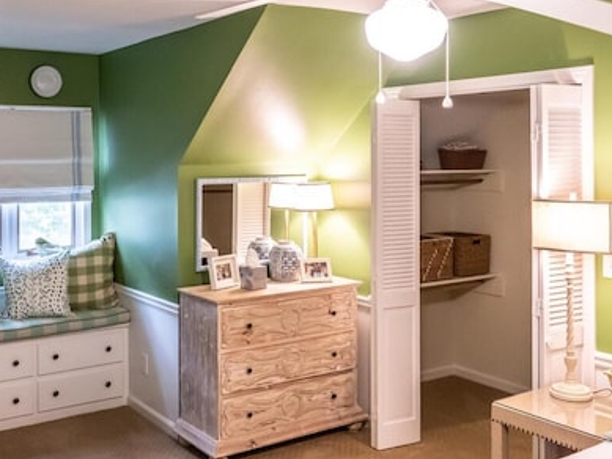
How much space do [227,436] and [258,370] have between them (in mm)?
388

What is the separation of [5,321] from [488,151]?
11.0 feet

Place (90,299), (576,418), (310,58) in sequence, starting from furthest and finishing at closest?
1. (90,299)
2. (310,58)
3. (576,418)

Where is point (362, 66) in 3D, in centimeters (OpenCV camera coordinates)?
(31, -91, 447)

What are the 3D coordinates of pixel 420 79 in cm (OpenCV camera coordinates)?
(63, -83, 444)

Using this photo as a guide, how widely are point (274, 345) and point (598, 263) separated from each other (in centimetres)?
167

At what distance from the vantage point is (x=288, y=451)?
14.1 ft

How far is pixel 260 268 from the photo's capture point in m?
4.33

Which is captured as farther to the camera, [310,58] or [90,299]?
[90,299]

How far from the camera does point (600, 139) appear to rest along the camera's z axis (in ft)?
11.9

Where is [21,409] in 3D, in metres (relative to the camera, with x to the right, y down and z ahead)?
(-1.73, 1.10, 4.57)

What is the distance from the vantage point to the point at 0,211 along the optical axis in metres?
5.01

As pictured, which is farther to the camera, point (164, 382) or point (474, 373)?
point (474, 373)

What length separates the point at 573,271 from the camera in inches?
139

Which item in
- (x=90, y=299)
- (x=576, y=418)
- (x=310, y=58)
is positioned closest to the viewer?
(x=576, y=418)

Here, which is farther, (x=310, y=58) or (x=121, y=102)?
(x=121, y=102)

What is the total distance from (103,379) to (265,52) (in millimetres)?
2364

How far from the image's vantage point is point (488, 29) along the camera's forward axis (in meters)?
4.03

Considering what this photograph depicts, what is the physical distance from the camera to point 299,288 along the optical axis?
4.38m

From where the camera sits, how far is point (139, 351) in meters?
4.88

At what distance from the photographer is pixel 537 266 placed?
3.60m

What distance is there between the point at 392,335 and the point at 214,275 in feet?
3.40

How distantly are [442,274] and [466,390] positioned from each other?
912mm
